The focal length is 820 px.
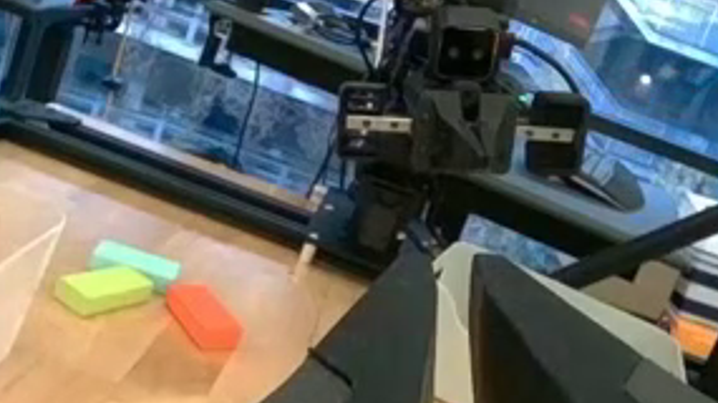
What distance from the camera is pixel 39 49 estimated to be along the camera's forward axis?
229.8 centimetres

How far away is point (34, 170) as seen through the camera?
738 millimetres

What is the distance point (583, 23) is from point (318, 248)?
854 millimetres

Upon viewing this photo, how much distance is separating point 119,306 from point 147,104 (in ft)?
10.126

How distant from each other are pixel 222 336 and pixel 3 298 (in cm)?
17.8

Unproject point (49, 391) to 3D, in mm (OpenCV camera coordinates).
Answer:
(-168, 103, 452)

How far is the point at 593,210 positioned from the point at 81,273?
771 mm

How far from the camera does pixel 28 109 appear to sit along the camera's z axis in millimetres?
838

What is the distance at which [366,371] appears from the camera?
0.072 metres

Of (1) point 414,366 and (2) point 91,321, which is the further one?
(2) point 91,321

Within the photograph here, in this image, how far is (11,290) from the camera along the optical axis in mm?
421

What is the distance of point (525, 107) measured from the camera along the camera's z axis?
0.629 meters

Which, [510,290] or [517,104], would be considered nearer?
[510,290]

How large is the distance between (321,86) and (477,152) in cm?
66.4

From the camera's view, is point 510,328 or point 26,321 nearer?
point 510,328

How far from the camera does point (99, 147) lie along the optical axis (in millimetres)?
839

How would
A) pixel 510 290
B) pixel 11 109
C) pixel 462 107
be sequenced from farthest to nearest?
pixel 11 109 → pixel 462 107 → pixel 510 290

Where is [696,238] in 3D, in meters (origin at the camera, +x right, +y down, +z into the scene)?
(0.316, 0.034, 0.759)

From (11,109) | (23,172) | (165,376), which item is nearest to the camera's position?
(165,376)

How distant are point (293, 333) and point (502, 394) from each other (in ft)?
1.795

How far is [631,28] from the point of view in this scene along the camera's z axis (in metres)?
3.408

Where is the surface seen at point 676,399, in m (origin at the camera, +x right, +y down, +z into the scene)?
(0.026, 0.016, 0.067)

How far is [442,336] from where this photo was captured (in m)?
0.598
